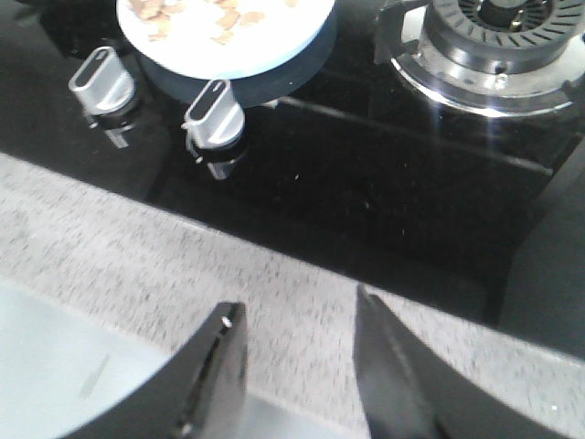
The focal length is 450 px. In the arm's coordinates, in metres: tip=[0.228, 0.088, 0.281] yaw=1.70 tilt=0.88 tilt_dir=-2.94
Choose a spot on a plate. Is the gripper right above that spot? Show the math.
Plate: pixel (265, 45)
Spot straight below the gripper: (325, 405)
Offset right in the image ≈ -0.035 m
Offset up in the image ≈ 0.270 m
Image right, in the arm's axes = (cos(yaw), sin(yaw)) = (cos(1.70), sin(1.70)) = (-0.129, 0.992)
Image up, in the arm's axes = (-sin(yaw), cos(yaw)) = (-0.992, -0.129)
Move = offset right × image right + offset up × image up = -0.035 × (-0.129, 0.992) + 0.270 × (-0.992, -0.129) = (-0.263, -0.070) m
Goal = tip + move = (0.228, 0.088) + (-0.263, -0.070) = (-0.035, 0.018) m
Distance to move = √((-0.263)² + (-0.070)²) = 0.272 m
Lined up (within 0.02 m)? 0.272 ≥ 0.02, so no
